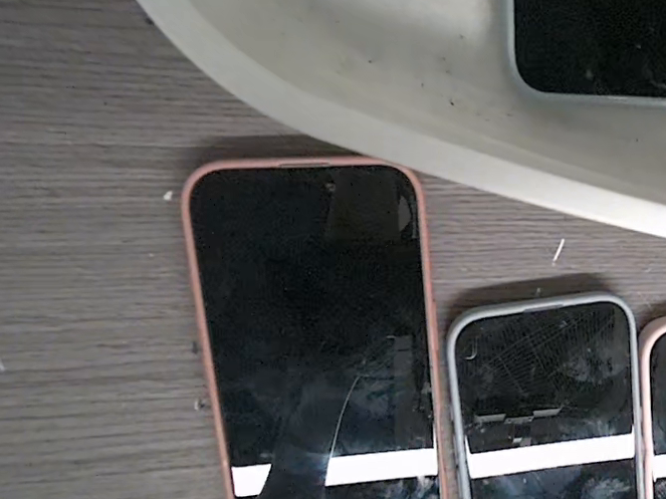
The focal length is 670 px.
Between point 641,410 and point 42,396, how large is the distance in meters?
0.208

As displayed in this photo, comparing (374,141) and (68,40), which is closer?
(374,141)

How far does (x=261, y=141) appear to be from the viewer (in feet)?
0.814

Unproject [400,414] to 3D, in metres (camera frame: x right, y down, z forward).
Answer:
(0.024, 0.057, 0.253)

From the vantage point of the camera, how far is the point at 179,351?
25.5cm

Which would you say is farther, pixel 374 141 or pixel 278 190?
pixel 278 190

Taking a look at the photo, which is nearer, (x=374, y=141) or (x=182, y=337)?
(x=374, y=141)

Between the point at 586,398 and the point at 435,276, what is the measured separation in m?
0.075

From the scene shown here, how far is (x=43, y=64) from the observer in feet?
0.816

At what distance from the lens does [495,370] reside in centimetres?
25.0

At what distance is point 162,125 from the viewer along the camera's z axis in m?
0.249

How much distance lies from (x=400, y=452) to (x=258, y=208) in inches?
3.70

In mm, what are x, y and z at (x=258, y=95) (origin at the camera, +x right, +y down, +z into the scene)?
(-14, -31, 171)

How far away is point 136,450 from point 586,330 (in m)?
0.161

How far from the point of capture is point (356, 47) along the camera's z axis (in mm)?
244

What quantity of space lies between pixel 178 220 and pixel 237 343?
41 millimetres

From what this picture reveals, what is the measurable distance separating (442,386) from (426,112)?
93 millimetres

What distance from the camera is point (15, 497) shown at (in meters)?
0.260

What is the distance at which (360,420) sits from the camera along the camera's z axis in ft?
0.832

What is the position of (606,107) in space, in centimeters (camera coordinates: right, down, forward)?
(9.9, -5.1, 24.0)

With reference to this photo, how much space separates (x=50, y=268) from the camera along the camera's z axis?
254 mm
